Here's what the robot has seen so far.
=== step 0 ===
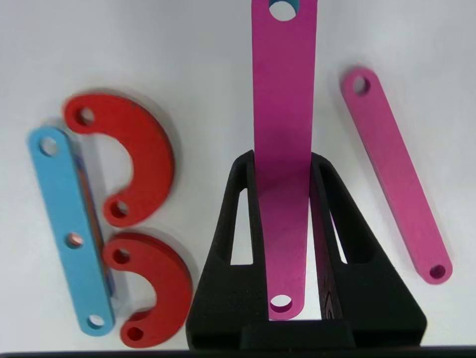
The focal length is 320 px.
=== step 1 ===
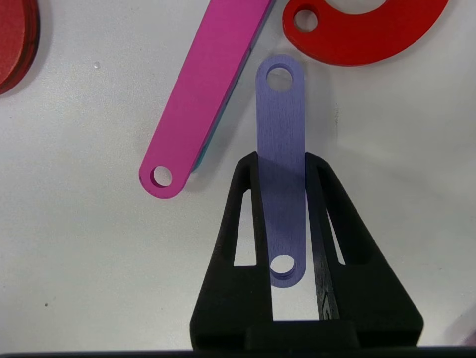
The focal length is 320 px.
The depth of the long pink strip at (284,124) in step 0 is 4.2 inches.
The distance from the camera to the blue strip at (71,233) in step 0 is 7.0 inches.
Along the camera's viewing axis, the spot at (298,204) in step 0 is 4.6 inches out.
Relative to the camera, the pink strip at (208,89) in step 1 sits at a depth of 5.0 inches.
